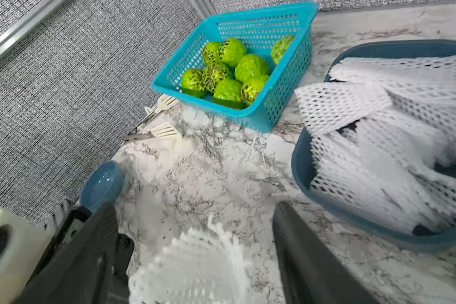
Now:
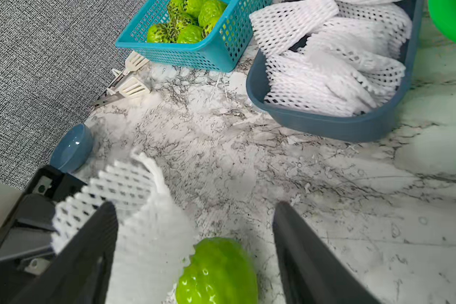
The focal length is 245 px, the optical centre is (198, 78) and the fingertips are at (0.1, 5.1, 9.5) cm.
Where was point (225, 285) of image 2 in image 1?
out of view
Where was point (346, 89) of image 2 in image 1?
[405, 201]
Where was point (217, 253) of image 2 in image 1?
out of view
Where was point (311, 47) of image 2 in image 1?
[364, 141]
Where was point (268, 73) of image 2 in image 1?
[313, 153]
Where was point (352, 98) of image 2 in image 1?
[413, 213]
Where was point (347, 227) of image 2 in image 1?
out of view
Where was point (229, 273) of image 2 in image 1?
out of view
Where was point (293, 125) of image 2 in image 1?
[341, 217]
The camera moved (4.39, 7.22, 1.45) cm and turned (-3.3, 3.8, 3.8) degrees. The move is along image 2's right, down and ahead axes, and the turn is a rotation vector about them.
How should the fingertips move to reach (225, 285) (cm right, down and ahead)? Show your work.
In image 1: out of view, so can't triangulate
Depth ≈ 20.8 cm
Right of the camera ≈ 2.3 cm
Down from the camera ≈ 16.4 cm
From the fingertips = (right, down, depth) - fingertips = (2.3, 16.4, 20.8) - (0.1, 5.1, 9.5) = (2.2, 11.3, 11.3) cm
Between the fingers? no
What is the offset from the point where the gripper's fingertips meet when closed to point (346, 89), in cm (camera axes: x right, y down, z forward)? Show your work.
In image 1: (405, 201)
Lens distortion: small, but non-square pixels can throw off triangulation
Depth ≈ 23.5 cm
Right of the camera = (x - centre x) * depth / focal length = (346 - 198) * 23.5 / 245 = 14.2 cm
Down from the camera = (y - centre y) * depth / focal length = (89 - 78) * 23.5 / 245 = 1.1 cm
From the fingertips = (right, down, depth) - fingertips = (14.2, 1.1, 23.5) - (0.1, 5.1, 9.5) = (14.1, -4.0, 14.0) cm
Between the fingers? no
